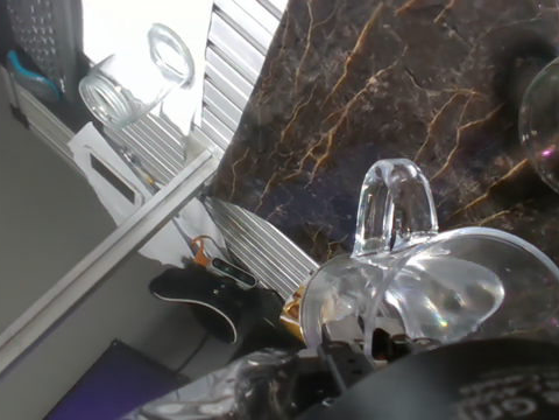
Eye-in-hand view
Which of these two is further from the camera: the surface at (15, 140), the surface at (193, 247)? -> The surface at (15, 140).
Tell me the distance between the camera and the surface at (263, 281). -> ~838 millimetres.
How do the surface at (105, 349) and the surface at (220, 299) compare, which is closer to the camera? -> The surface at (220, 299).
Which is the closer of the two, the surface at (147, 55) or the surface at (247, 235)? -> The surface at (147, 55).
